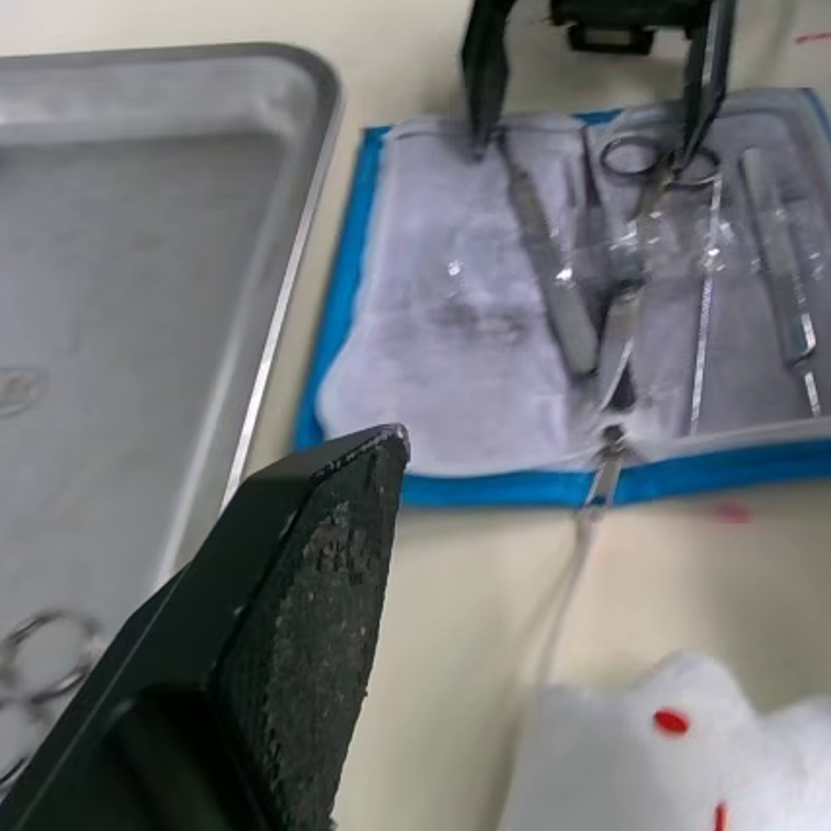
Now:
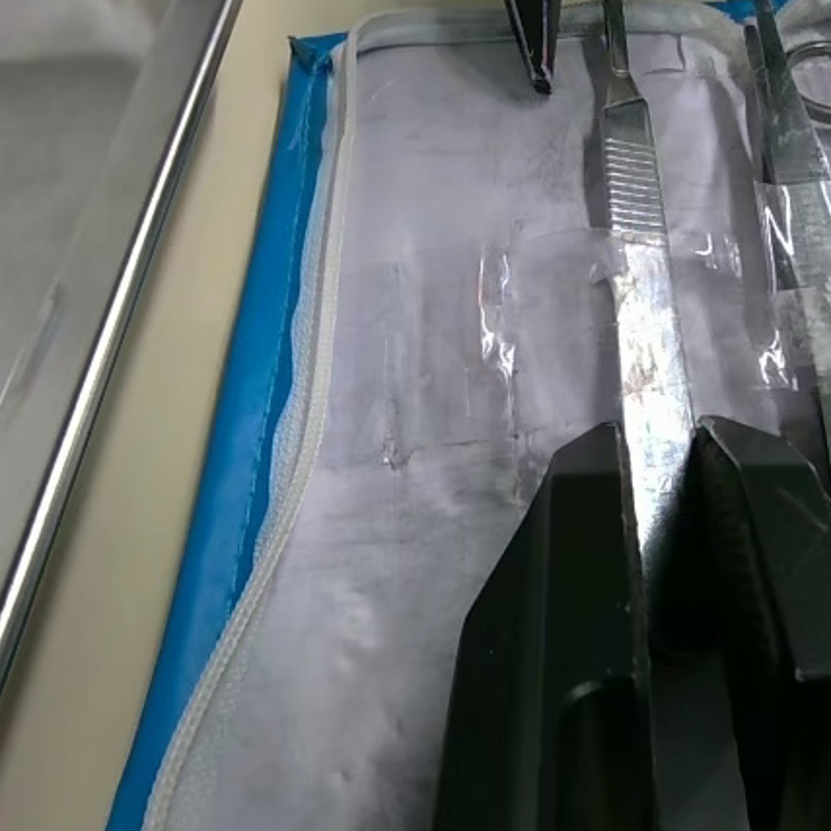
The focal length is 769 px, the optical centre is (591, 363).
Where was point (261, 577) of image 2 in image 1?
[347, 348]
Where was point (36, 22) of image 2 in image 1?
[228, 111]
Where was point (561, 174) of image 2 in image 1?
[492, 200]
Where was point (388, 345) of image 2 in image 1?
[405, 266]
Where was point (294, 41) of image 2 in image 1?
[364, 130]
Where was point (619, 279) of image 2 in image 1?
[509, 241]
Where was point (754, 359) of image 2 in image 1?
[561, 273]
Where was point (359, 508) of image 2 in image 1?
[388, 326]
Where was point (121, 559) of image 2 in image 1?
[284, 347]
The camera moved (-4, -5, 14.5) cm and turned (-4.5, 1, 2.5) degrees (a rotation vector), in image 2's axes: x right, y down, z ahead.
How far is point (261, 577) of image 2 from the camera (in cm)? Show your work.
Match in image 1: (347, 348)
Lens distortion: small
Without the rotation = (347, 348) rotated by (4.5, -1, -2.5) degrees = (329, 298)
Disparity in y = 298 − 577 = -279 px
Pixels from centre = 298 − 363 = -65 px
Depth = (focal length × move down − pixels from centre × move ahead) ÷ disparity = (769 × (-5) − (-65) × 14.5) ÷ (-279) = (-3845 − (-942.5)) ÷ (-279) = -2902.5 ÷ (-279) = 10.4 cm
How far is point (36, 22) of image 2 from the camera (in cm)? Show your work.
Match in image 1: (228, 111)
Lens distortion: too large to triangulate
Estimated depth ≈ 17.8 cm
